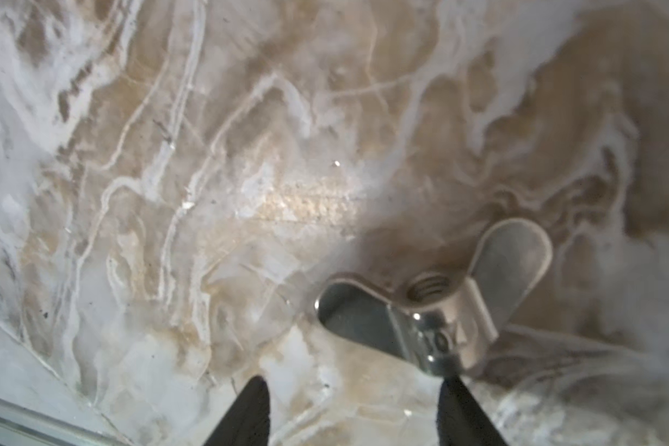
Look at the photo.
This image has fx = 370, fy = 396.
| the wing nut at <439, 310> distance from lens (inches) | 3 |
| the wing nut at <439, 310> left-right relation to gripper | right |
| in-hand camera vertical offset from the gripper axis to the wing nut at <439, 310> (inches; positive means down) | -1 |
